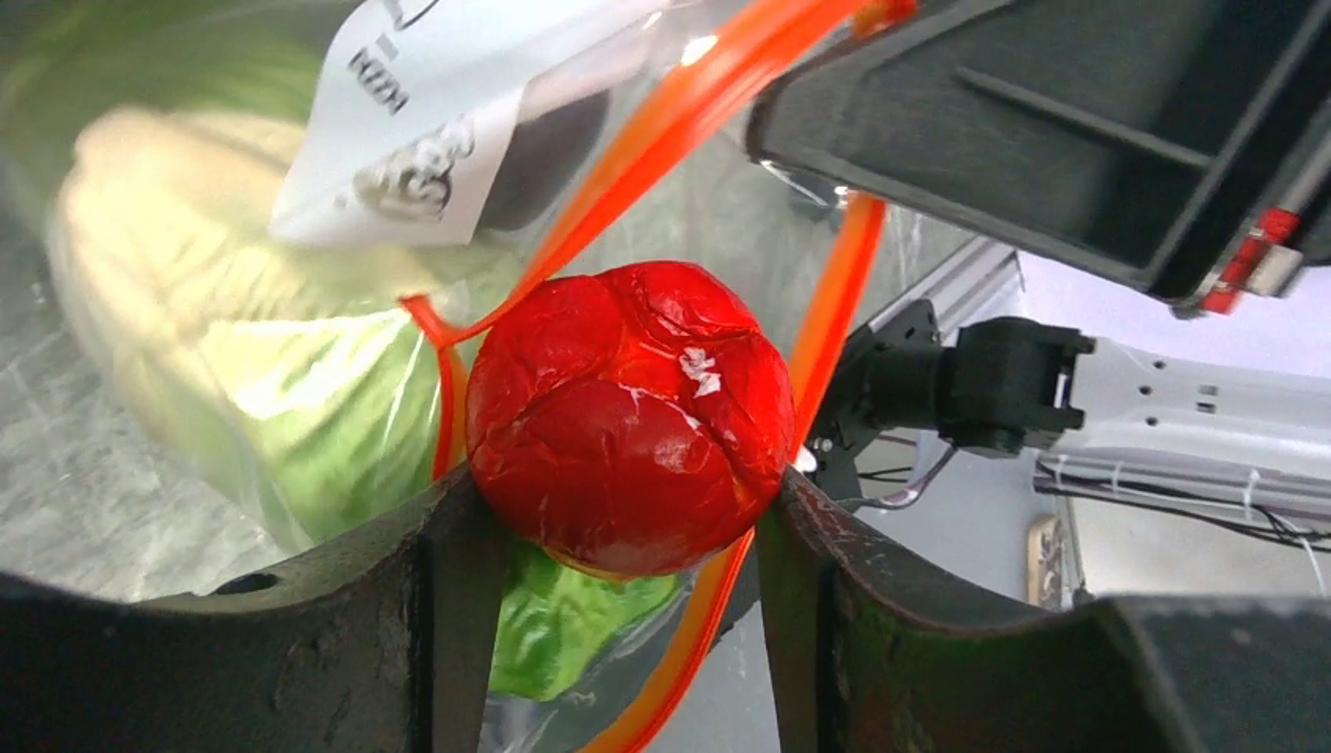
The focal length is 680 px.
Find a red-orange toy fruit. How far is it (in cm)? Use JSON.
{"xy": [630, 403], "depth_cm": 10.5}
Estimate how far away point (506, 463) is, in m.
0.11
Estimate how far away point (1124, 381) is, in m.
0.39
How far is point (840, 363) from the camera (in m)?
0.50
